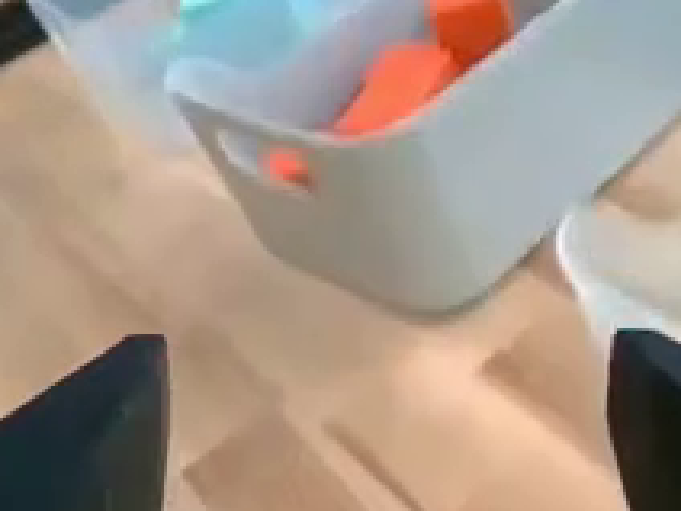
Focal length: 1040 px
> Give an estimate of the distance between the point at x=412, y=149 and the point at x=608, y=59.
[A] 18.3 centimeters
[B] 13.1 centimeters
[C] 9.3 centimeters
C
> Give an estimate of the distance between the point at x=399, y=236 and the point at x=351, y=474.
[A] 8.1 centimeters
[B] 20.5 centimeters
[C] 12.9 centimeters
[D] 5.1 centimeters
A
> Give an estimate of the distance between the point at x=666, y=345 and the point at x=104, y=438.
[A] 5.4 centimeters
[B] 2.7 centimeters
A
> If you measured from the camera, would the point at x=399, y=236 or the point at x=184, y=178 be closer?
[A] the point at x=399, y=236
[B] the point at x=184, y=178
A
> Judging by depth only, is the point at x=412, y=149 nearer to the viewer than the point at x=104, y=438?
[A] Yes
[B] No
B
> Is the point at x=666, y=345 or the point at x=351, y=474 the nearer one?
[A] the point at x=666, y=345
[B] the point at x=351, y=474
A
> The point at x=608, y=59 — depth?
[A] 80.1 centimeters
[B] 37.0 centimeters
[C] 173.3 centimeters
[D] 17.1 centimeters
B
